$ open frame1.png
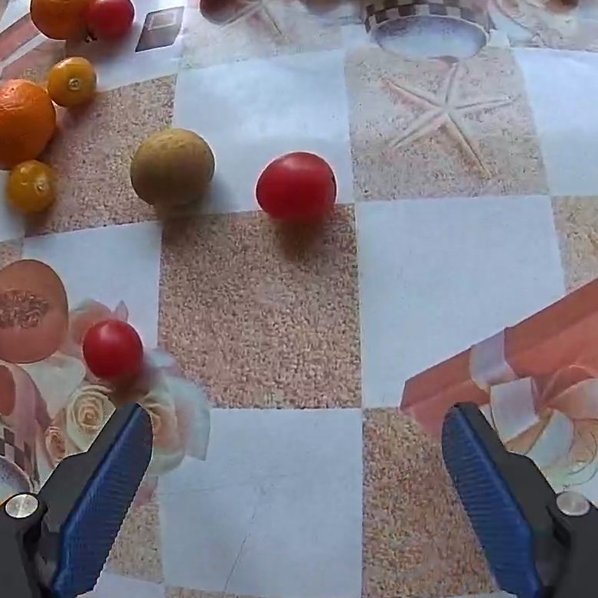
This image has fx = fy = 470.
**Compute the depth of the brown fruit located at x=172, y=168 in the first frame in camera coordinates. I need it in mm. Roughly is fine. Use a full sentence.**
From where the picture was taken, the brown fruit located at x=172, y=168 in the first frame is about 136 mm away.

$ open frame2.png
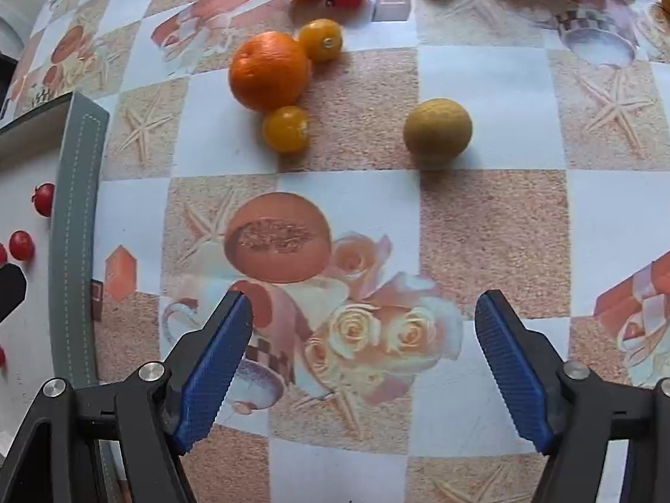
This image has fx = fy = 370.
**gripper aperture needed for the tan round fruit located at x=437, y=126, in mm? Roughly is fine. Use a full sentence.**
Edge to edge, the tan round fruit located at x=437, y=126 spans 28 mm.

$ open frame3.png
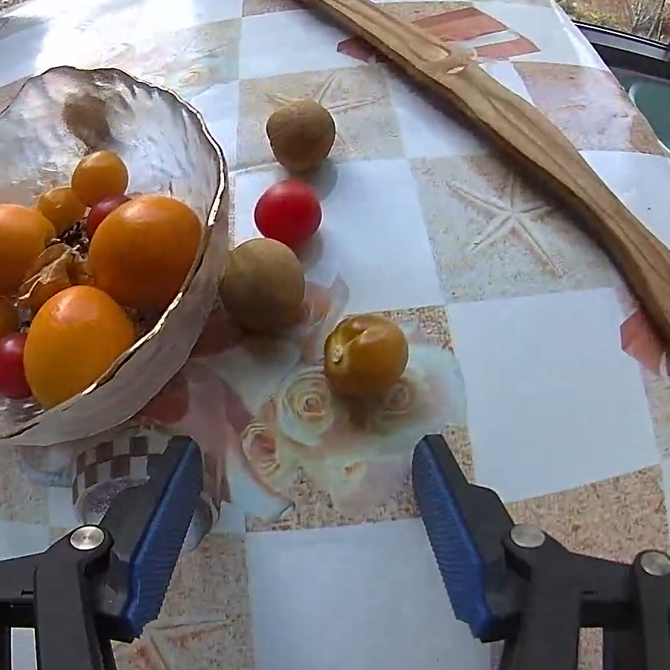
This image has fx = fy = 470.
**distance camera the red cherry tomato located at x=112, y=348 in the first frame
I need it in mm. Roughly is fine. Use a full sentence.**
In camera coordinates, the red cherry tomato located at x=112, y=348 in the first frame has a depth of 135 mm.

